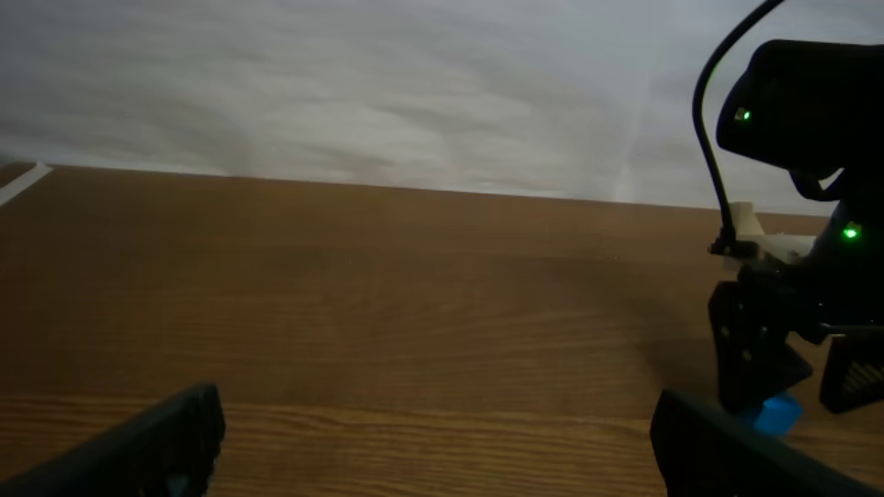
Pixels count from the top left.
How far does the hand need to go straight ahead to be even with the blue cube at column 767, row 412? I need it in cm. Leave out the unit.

16.2

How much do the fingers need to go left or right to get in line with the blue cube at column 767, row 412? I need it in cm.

right: 21.6

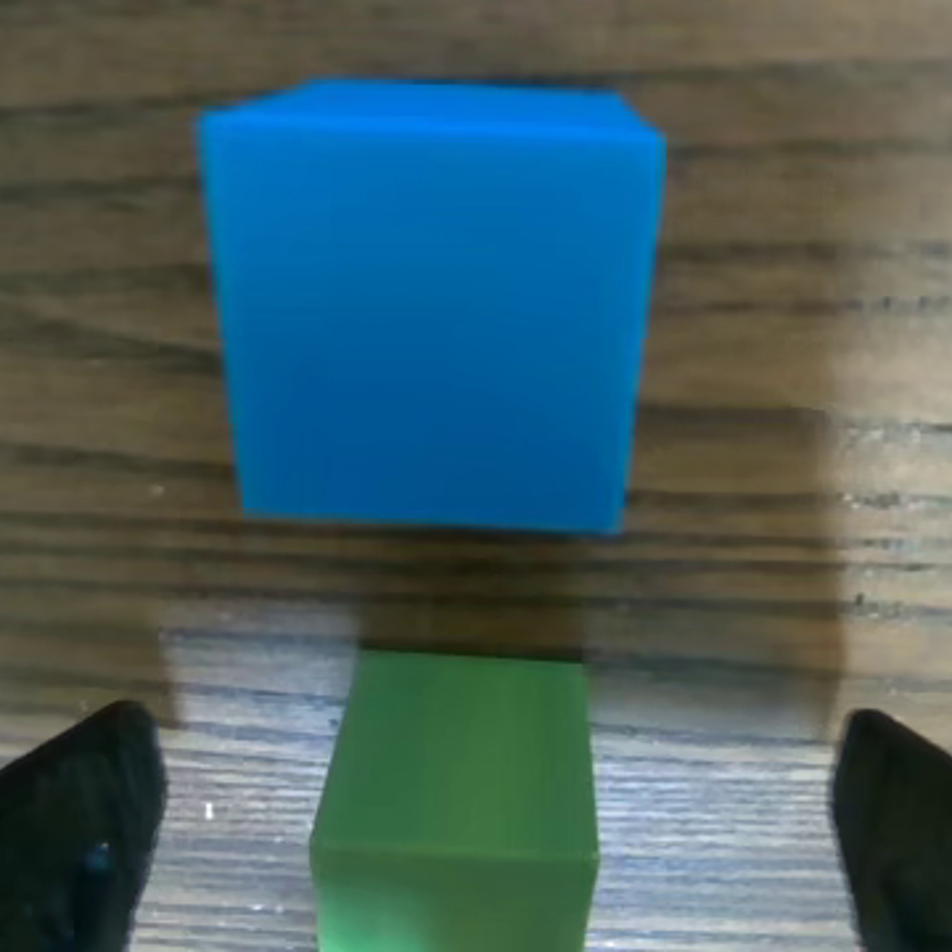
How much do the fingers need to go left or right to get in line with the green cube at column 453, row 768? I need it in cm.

left: 0.4

